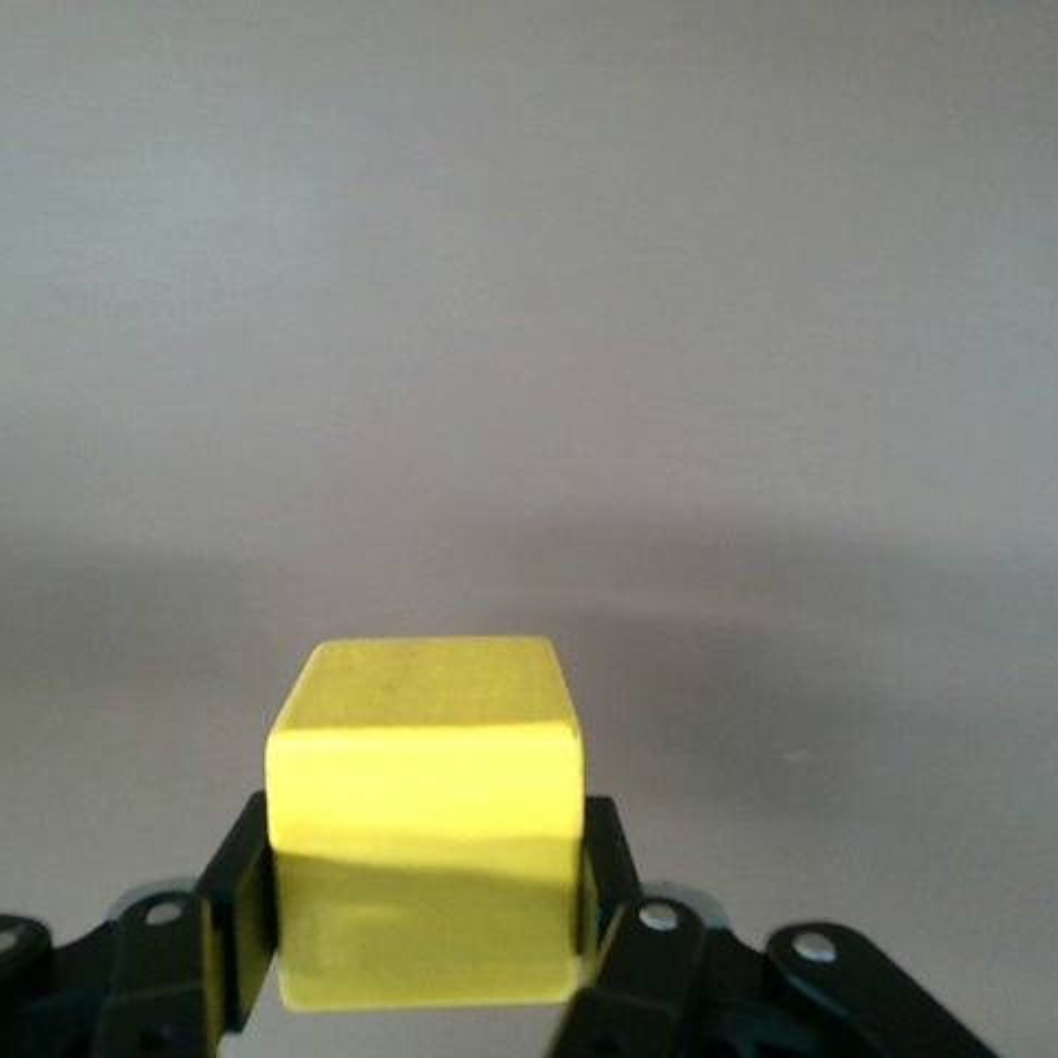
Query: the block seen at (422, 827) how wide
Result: 49 mm.
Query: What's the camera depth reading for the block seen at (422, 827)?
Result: 133 mm.
